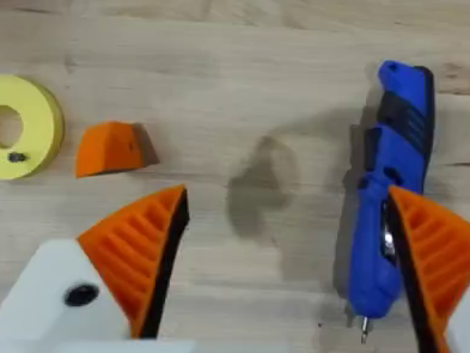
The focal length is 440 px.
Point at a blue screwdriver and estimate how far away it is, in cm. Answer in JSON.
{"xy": [398, 140], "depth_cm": 34.3}
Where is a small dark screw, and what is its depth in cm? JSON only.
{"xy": [16, 157], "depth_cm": 35.6}
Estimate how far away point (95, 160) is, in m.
0.301
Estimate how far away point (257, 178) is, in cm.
38.3
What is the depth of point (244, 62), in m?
0.378
